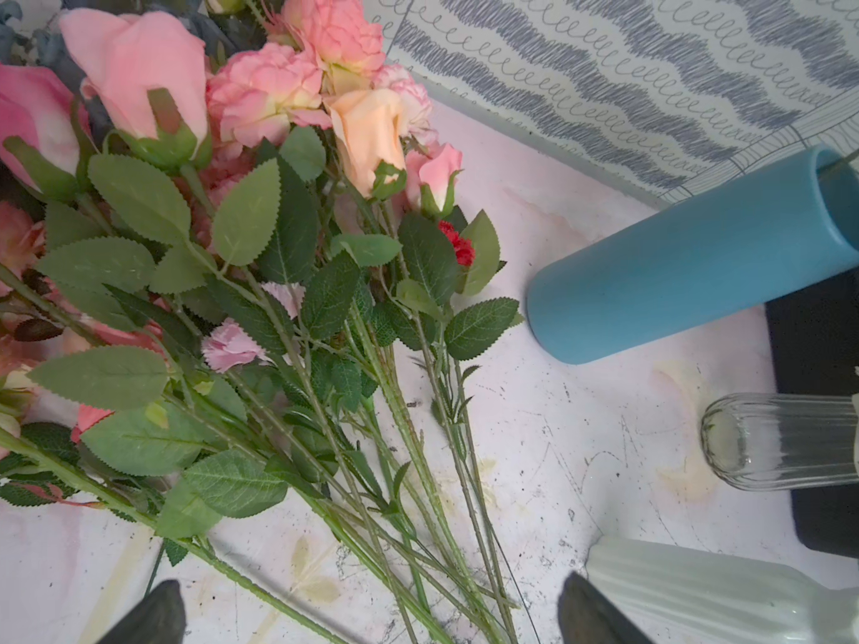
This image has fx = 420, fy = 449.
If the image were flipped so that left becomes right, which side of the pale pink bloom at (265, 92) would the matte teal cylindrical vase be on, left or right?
left
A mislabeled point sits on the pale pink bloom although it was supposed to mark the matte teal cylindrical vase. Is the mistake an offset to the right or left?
left
